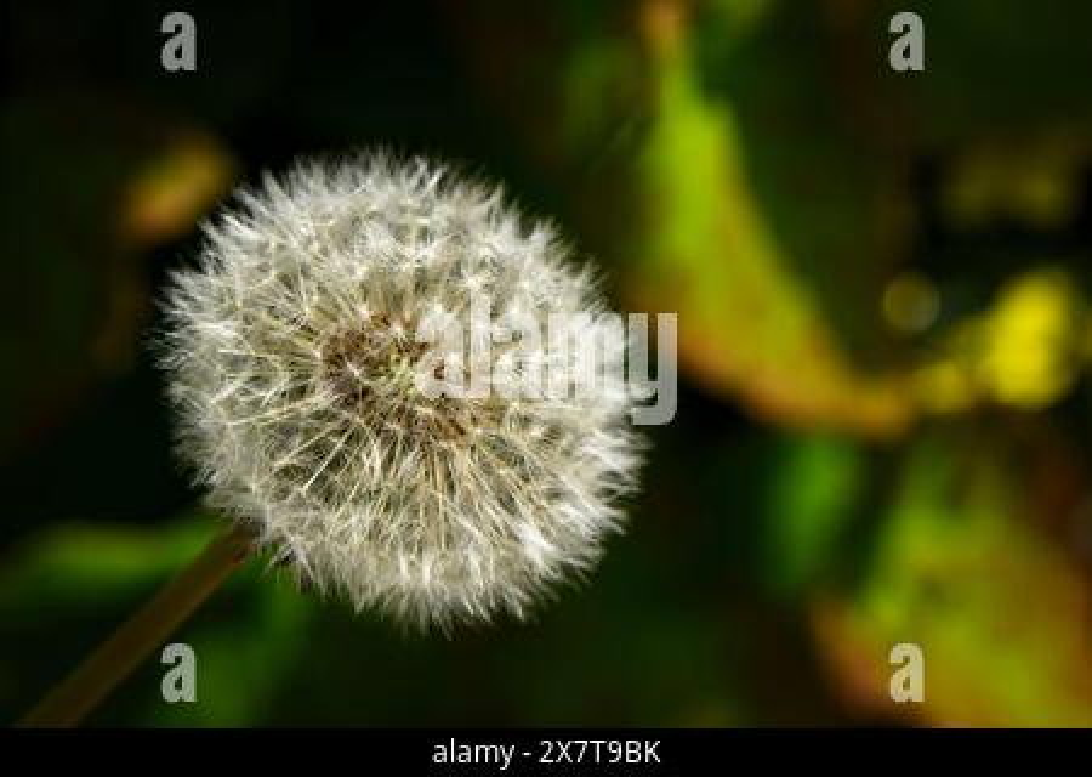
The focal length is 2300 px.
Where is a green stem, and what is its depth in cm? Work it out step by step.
Position in the image: (139, 634)
Opposite edges: (23, 727), (248, 532)
Size in pixels = √((248 − 23)² + (727 − 532)²) = 298 px
Physical size ≈ 2.6 cm
Distance = focal length × physical size / size in pixels = 2300 × 2.6 / 298 = 20.1 cm
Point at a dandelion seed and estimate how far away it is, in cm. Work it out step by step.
Position in the image: (357, 404)
Opposite edges: (241, 195), (547, 588)
Size in pixels = √((547 − 241)² + (588 − 195)²) = 498 px
Physical size ≈ 4.5 cm
Distance = focal length × physical size / size in pixels = 2300 × 4.5 / 498 = 20.8 cm
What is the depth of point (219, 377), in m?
0.207
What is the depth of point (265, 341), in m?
0.208
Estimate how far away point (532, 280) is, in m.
0.216
